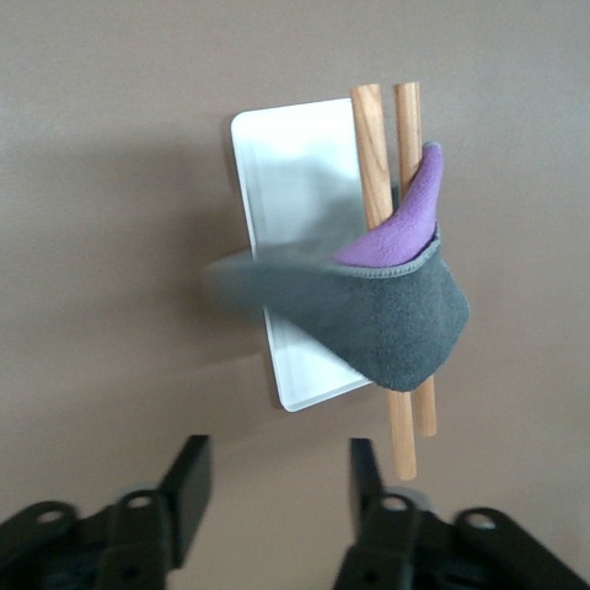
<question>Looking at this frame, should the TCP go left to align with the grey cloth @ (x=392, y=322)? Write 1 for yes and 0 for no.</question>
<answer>0</answer>
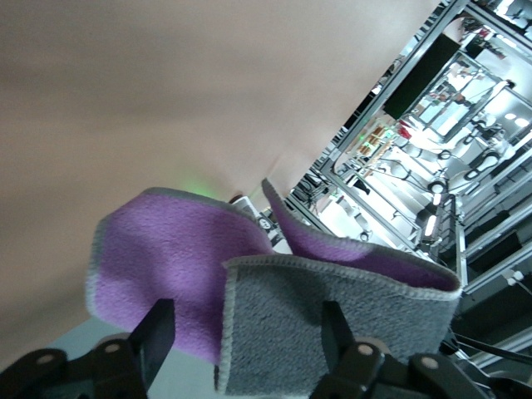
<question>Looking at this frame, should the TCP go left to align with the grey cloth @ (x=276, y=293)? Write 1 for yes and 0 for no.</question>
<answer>0</answer>
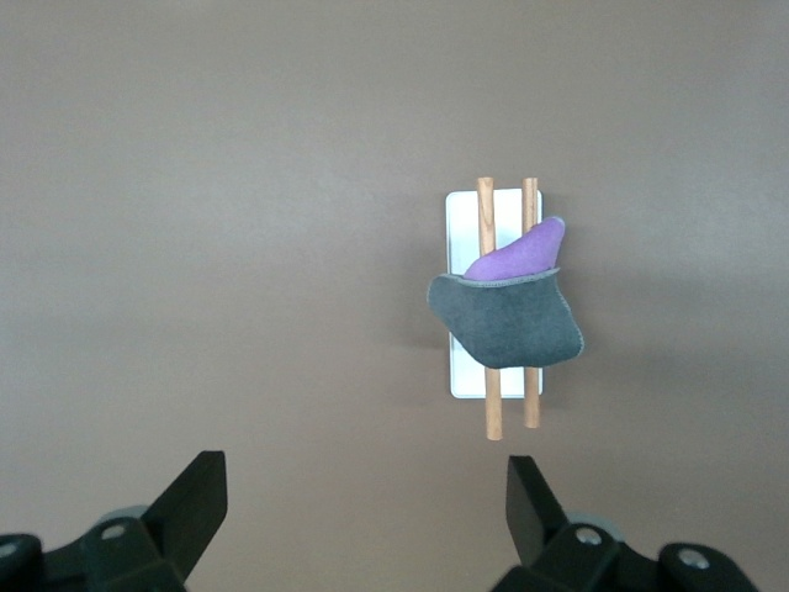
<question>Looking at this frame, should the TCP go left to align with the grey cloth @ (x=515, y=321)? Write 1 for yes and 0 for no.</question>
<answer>0</answer>
